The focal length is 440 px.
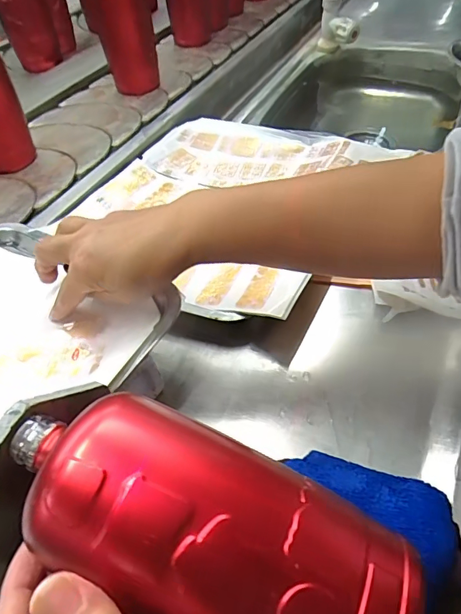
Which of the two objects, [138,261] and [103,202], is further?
[103,202]

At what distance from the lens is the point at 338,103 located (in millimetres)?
857

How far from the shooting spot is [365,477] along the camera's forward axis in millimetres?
264

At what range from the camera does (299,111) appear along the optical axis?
89.5 cm

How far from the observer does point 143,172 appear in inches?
23.04

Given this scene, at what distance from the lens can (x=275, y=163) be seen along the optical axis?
0.582m

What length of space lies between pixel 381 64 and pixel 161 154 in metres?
0.565

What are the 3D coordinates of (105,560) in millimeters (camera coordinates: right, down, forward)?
(-50, 102, 185)

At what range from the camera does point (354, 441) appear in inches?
13.05

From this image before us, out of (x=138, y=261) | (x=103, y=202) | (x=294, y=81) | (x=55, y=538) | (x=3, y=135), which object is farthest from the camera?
(x=294, y=81)

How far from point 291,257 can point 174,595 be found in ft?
0.690

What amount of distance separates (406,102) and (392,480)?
73.3cm

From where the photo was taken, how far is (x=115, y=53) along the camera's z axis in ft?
2.369

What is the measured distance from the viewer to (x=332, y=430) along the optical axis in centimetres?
33.8

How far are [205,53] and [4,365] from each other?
0.768 metres

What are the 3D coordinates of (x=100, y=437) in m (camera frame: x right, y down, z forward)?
(-0.061, 0.061, 0.213)

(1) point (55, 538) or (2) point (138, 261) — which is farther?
(2) point (138, 261)

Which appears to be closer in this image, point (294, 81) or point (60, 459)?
point (60, 459)

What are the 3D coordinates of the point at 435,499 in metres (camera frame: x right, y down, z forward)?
(0.114, 0.107, 0.248)

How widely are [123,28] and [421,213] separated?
61.9 centimetres

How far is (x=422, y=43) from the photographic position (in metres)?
0.848

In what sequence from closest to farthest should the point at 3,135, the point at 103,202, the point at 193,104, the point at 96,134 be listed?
the point at 103,202, the point at 3,135, the point at 96,134, the point at 193,104

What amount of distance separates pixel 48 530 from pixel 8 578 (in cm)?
3.4
